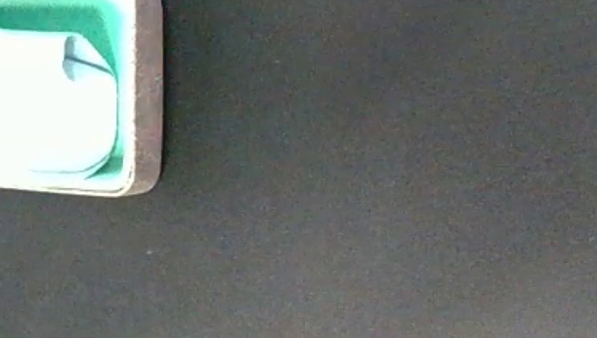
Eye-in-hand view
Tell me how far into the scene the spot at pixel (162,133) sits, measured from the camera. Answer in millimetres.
around 227 millimetres
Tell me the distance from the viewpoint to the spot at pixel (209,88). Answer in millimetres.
around 220 millimetres
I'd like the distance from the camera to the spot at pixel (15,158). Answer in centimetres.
around 23.3 centimetres
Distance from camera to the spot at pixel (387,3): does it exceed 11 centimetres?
yes
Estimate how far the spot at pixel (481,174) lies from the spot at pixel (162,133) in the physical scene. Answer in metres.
around 0.102 metres
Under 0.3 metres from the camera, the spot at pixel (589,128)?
yes
